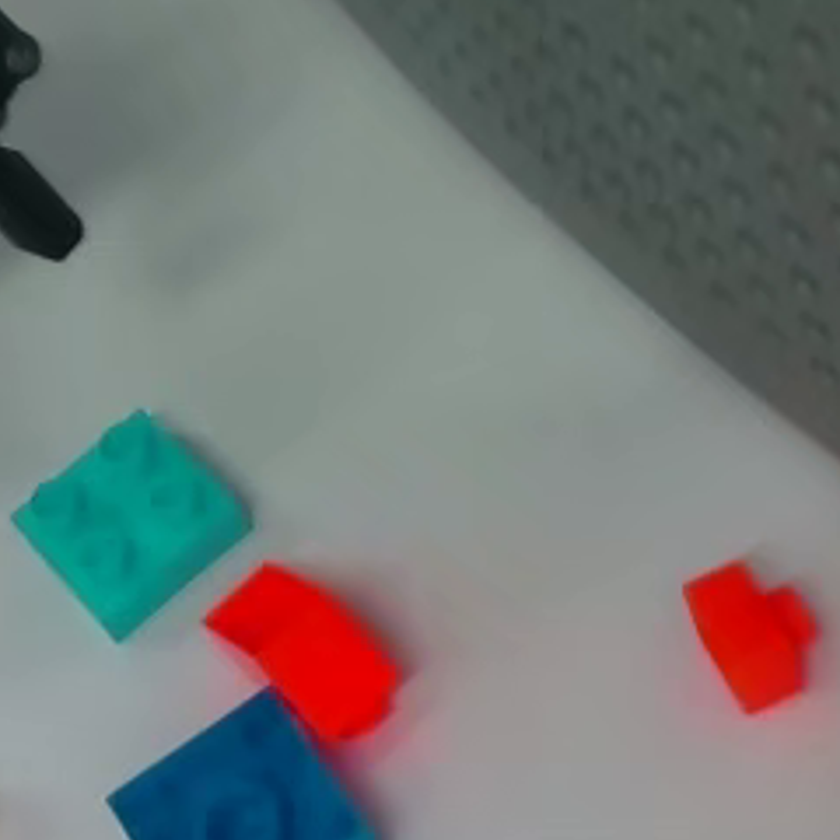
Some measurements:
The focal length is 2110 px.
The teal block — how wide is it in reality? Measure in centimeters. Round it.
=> 3 centimetres
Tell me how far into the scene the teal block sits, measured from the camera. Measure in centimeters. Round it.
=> 37 centimetres
